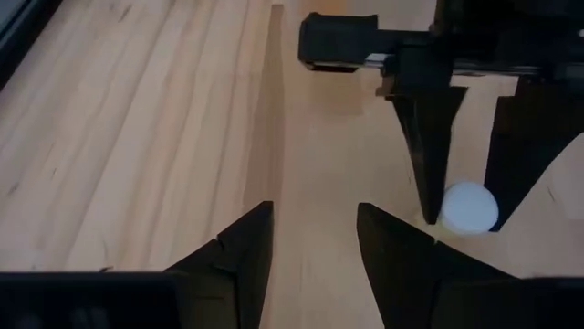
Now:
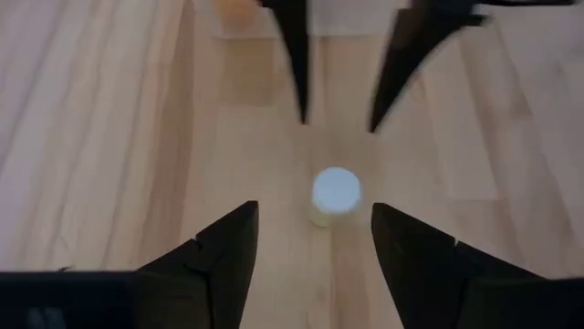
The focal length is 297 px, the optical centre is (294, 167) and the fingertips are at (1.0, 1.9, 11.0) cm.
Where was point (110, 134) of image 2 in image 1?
[203, 141]
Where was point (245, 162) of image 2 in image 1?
[338, 174]
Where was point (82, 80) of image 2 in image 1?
[177, 90]
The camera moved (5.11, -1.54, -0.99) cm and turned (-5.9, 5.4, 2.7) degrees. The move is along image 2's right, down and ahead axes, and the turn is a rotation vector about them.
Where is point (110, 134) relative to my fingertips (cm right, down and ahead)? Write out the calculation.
Same point in image 1: (203, 141)
Lens distortion: small
Without the rotation = (203, 141) rotated by (5.9, -5.4, -2.7) degrees = (168, 114)
Disparity in x = 168 − 110 = 58 px
Pixels from centre = 168 − 294 = -126 px
Depth = (focal length × move right − pixels from centre × move ahead) ÷ disparity = (297 × 5.11 − (-126) × (-0.99)) ÷ 58 = (1517.67 − 124.74) ÷ 58 = 1392.93 ÷ 58 = 24.0 cm
Right of the camera ≈ -15.0 cm
Down from the camera ≈ -2.7 cm
Offset = (right, down, depth) − fingertips = (-15.0, -2.7, 24.0) − (1.0, 1.9, 11.0) = (-16.0, -4.6, 13.0) cm
Between the fingers? no
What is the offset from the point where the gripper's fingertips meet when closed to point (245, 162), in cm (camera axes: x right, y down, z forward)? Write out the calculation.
Same point in image 1: (338, 174)
Lens distortion: small
Without the rotation = (338, 174) rotated by (5.9, -5.4, -2.7) degrees = (309, 142)
Disparity in x = 309 − 245 = 64 px
Pixels from centre = 309 − 294 = 15 px
Depth = (focal length × move right − pixels from centre × move ahead) ÷ disparity = (297 × 5.11 − 15 × (-0.99)) ÷ 64 = (1517.67 − (-14.85)) ÷ 64 = 1532.52 ÷ 64 = 23.9 cm
Right of the camera = (x − centre x) × depth ÷ focal length = (245 − 294) × 23.9 ÷ 297 = -3.9 cm
Down from the camera = (y − centre y) × depth ÷ focal length = (162 − 167) × 23.9 ÷ 297 = -0.4 cm
Offset = (right, down, depth) − fingertips = (-3.9, -0.4, 23.9) − (1.0, 1.9, 11.0) = (-4.9, -2.3, 12.9) cm
Between the fingers? no
